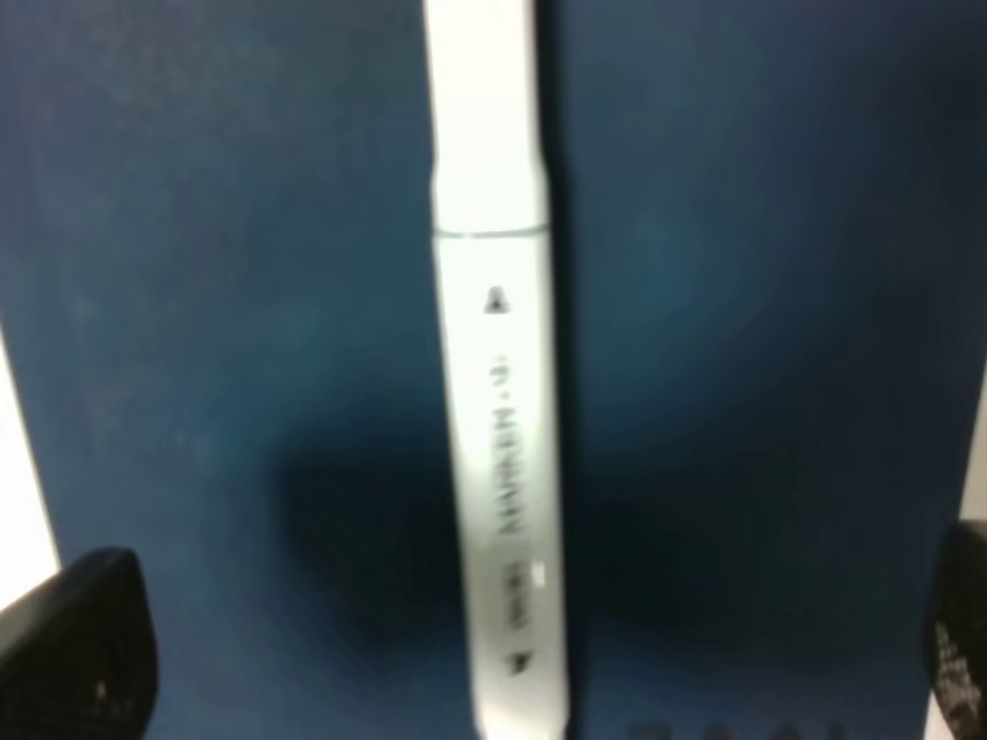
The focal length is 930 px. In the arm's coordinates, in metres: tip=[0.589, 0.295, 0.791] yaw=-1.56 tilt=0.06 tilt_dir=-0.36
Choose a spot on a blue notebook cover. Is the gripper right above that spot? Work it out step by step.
Blue notebook cover: pixel (768, 162)
Spot straight below the gripper: (519, 522)
Gap right in the picture ≈ 0.037 m
Gap up in the picture ≈ 0.053 m
Picture right, in the arm's axes = (cos(yaw), sin(yaw)) = (cos(-1.56), sin(-1.56)) = (0.011, -1.000)
Picture up, in the arm's axes = (-sin(yaw), cos(yaw)) = (1.000, 0.011)
Move = gap right · picture right + gap up · picture up = 0.037 · (0.011, -1.000) + 0.053 · (1.000, 0.011) = (0.053, -0.036) m
Goal = tip + move = (0.589, 0.295) + (0.053, -0.036) = (0.642, 0.259) m
Length of the move = √(0.053² + (-0.036)²) = 0.064 m
Lined up (within 0.02 m)? 0.064 ≥ 0.02, so no
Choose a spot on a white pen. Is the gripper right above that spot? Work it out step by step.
White pen: pixel (488, 178)
Spot straight below the gripper: (519, 522)
Gap right in the picture ≈ -0.004 m
Gap up in the picture ≈ 0.052 m
Picture right, in the arm's axes = (cos(yaw), sin(yaw)) = (cos(-1.56), sin(-1.56)) = (0.011, -1.000)
Picture up, in the arm's axes = (-sin(yaw), cos(yaw)) = (1.000, 0.011)
Move = gap right · picture right + gap up · picture up = -0.004 · (0.011, -1.000) + 0.052 · (1.000, 0.011) = (0.052, 0.005) m
Goal = tip + move = (0.589, 0.295) + (0.052, 0.005) = (0.641, 0.300) m
Length of the move = √(0.052² + 0.005²) = 0.052 m
Lined up (within 0.02 m)? 0.052 ≥ 0.02, so no
